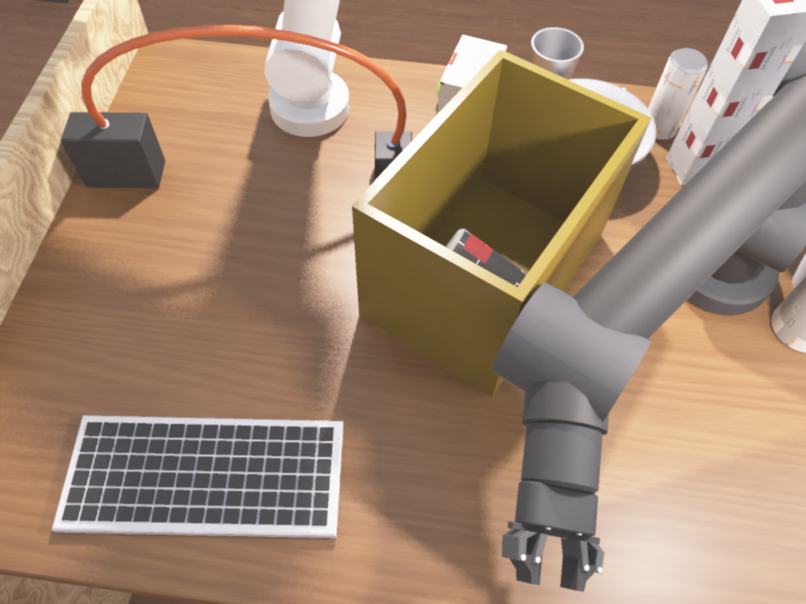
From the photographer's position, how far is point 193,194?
100.7 cm

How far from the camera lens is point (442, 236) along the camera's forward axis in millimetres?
972

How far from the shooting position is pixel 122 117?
94.9cm

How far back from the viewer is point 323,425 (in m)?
0.81

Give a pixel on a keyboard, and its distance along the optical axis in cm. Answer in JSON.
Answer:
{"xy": [203, 477], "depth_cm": 77.3}

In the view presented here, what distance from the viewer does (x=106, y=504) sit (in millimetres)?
759

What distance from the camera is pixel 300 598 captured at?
72.6cm

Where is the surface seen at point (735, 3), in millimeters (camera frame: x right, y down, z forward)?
(1176, -1054, 2482)

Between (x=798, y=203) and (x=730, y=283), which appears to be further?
(x=730, y=283)

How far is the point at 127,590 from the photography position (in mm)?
740

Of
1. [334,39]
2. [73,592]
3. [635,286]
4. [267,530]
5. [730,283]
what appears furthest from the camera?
[73,592]

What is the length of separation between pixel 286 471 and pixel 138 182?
1.599 feet

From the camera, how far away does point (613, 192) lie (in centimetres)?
84.4

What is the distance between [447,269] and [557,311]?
4.56 inches

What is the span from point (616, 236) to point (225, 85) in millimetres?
653

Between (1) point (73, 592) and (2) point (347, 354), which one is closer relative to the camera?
(2) point (347, 354)

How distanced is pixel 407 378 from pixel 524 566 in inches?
11.88

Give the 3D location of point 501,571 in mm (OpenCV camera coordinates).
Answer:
(104, 286, 744)
